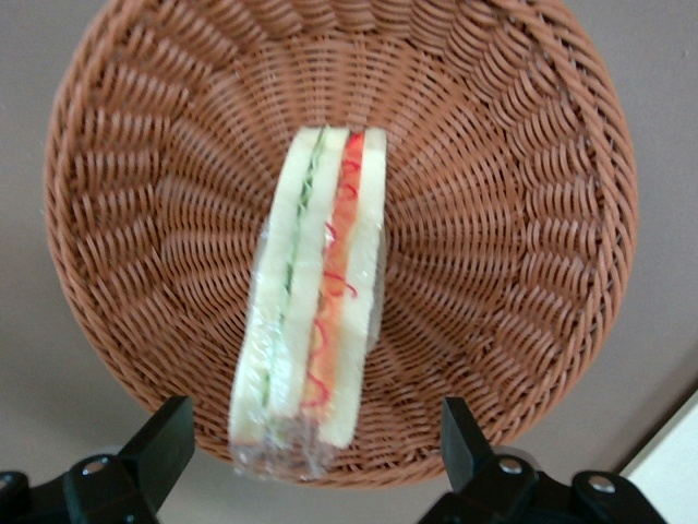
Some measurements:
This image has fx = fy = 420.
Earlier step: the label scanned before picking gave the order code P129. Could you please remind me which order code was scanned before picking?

The scanned order code was P129.

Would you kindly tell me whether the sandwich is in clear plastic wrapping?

Yes, it is.

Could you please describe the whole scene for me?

A wrapped sandwich with white bread and green and orange-red fillings lies in a brown woven basket on a grey surface. Two black gripper fingers reach in from the bottom of the view, and part of a pale, straight-edged object shows in the lower right corner.

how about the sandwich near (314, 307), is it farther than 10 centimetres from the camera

Yep

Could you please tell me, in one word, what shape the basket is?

Round

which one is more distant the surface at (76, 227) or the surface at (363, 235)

The surface at (76, 227)

